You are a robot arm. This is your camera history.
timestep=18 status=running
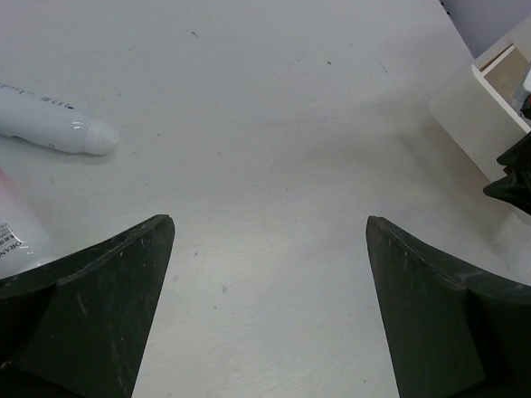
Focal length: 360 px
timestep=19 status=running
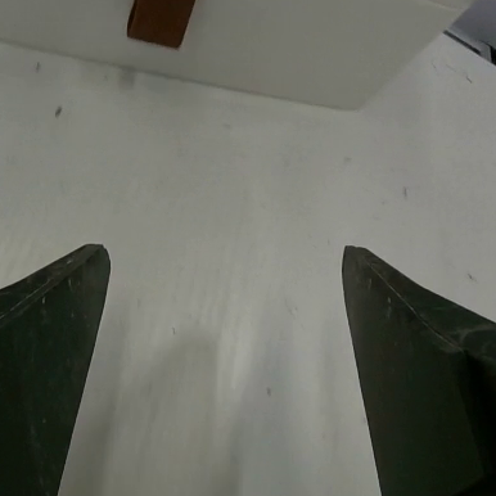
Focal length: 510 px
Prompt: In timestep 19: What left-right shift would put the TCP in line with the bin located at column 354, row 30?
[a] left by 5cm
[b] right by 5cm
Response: b

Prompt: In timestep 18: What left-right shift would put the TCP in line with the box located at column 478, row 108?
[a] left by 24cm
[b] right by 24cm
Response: b

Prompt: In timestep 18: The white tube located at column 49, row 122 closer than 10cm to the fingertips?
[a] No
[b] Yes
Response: a

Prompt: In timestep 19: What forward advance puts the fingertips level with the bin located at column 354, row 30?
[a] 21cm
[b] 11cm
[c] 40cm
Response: b

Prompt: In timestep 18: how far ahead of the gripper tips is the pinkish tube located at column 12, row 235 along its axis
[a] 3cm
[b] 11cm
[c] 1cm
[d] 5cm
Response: d

